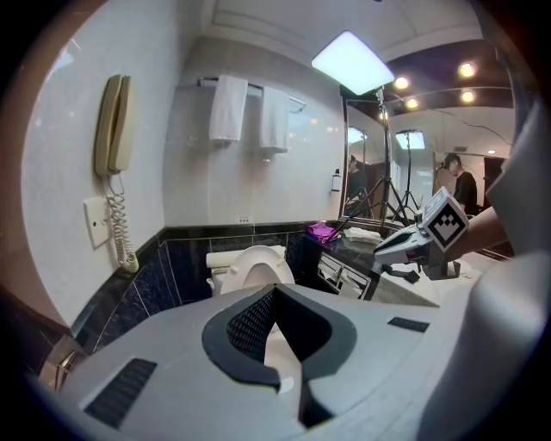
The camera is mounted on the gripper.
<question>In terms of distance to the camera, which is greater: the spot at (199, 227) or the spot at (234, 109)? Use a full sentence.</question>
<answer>Of the spot at (199, 227) and the spot at (234, 109), the one sitting further away is the spot at (199, 227).</answer>
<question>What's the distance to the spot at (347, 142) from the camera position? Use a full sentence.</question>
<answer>Along the camera's viewing axis, the spot at (347, 142) is 87.9 cm out.</answer>
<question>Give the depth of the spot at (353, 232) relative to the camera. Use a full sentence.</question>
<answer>The distance from the camera to the spot at (353, 232) comes out to 82.0 cm.</answer>
